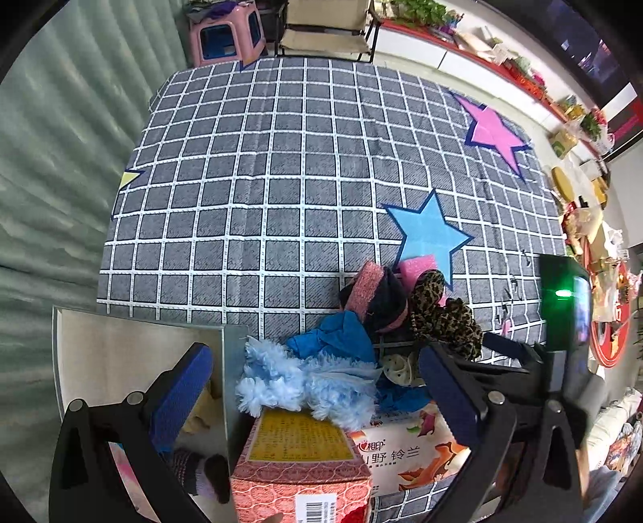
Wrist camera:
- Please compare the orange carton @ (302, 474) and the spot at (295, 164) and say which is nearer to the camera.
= orange carton @ (302, 474)
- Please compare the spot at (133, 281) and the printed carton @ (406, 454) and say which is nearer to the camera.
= printed carton @ (406, 454)
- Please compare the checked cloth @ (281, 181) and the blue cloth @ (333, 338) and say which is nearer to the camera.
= blue cloth
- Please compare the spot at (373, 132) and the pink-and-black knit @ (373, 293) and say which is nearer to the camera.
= pink-and-black knit @ (373, 293)
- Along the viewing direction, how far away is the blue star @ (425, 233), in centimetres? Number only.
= 28
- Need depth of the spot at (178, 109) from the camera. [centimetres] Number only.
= 29
